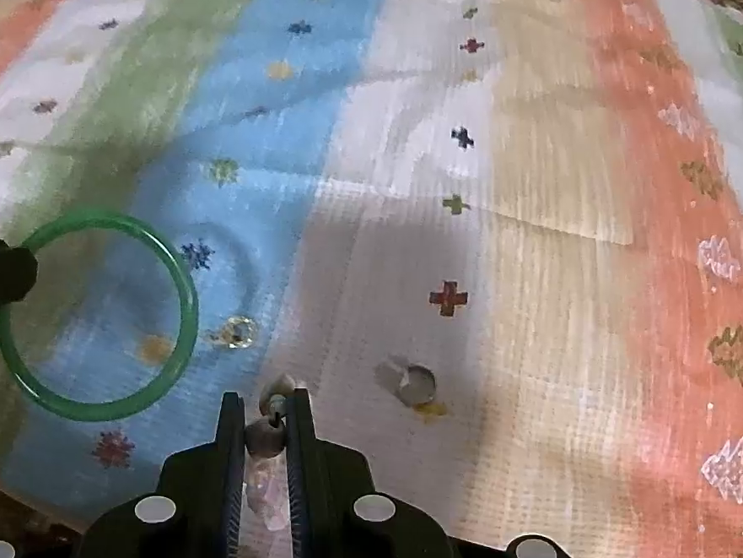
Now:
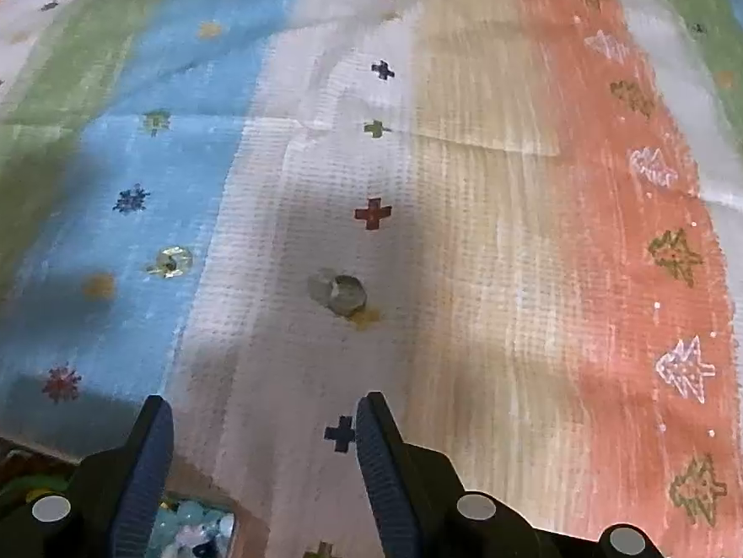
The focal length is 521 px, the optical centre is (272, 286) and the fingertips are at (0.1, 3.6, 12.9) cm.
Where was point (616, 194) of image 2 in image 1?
[684, 288]
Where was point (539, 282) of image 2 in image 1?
[603, 380]
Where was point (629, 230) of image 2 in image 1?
[693, 327]
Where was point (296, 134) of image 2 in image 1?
[371, 202]
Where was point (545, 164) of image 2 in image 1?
[618, 252]
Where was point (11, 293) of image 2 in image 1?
[60, 345]
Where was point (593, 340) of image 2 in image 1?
[648, 441]
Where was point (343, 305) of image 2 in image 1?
[413, 396]
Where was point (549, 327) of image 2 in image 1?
[608, 427]
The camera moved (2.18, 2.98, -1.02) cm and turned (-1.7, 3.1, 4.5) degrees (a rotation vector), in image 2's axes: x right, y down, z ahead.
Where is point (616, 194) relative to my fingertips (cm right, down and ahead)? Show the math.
Match in image 1: (684, 288)
Lens distortion: too large to triangulate
Depth by eye ≈ 25.6 cm
Right of the camera ≈ 20.4 cm
Down from the camera ≈ -5.5 cm
From the fingertips = (right, down, depth) − fingertips = (20.4, -5.5, 25.6) − (0.1, 3.6, 12.9) = (20.3, -9.1, 12.7) cm
Would the fingertips close on that exact spot? no
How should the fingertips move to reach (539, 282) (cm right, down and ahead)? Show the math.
Match in image 1: (603, 380)
Lens distortion: too large to triangulate
Depth by eye ≈ 23.9 cm
Right of the camera ≈ 13.5 cm
Down from the camera ≈ -0.2 cm
From the fingertips = (right, down, depth) − fingertips = (13.5, -0.2, 23.9) − (0.1, 3.6, 12.9) = (13.4, -3.8, 11.0) cm
Would the fingertips close on that exact spot? no
